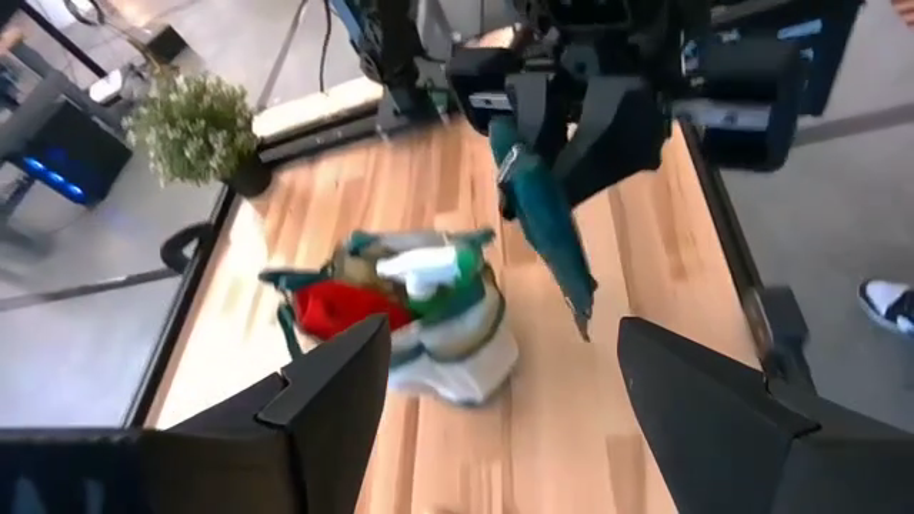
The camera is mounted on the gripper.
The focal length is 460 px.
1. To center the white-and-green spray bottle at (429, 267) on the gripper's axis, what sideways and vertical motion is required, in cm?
The gripper should go 3.6 centimetres to the left and 7.7 centimetres down.
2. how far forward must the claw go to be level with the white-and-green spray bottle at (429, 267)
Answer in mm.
About 253 millimetres.
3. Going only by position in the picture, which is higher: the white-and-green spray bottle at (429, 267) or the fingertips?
The white-and-green spray bottle at (429, 267) is higher in the picture.
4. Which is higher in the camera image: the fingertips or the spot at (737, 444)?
In the camera image, the fingertips appear higher than the spot at (737, 444).
